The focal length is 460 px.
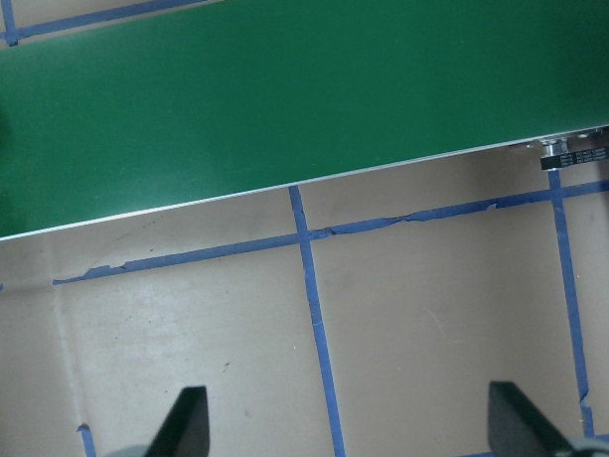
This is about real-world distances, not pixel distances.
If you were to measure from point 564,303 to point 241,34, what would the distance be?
14.81 inches

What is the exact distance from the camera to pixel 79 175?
0.373 metres

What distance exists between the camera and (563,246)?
429 mm

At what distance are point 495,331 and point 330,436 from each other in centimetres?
19.0

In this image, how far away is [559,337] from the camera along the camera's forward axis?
43.5 centimetres

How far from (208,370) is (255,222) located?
15.4 centimetres

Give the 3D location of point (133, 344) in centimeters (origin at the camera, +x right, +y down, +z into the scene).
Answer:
(-16.8, 11.4, 45.8)

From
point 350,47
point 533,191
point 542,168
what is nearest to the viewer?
point 350,47

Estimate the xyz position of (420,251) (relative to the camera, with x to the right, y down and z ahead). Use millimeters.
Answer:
(110, 22, 436)

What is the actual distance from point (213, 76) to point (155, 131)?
0.063 metres

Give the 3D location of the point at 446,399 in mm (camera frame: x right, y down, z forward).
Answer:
(137, 166, 445)

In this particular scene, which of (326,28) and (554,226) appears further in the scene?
(554,226)

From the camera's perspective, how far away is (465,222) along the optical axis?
43.2 cm

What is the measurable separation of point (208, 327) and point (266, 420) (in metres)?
0.109

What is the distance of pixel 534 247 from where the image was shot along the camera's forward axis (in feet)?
1.411

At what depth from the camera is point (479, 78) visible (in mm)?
352

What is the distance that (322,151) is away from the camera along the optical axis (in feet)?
1.181

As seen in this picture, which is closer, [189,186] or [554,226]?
[189,186]

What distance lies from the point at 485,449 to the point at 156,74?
0.454m

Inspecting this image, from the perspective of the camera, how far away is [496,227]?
1.413ft

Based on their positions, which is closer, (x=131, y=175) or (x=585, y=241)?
(x=131, y=175)

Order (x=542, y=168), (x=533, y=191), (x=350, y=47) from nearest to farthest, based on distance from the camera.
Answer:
(x=350, y=47) → (x=542, y=168) → (x=533, y=191)

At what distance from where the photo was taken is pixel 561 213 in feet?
1.399
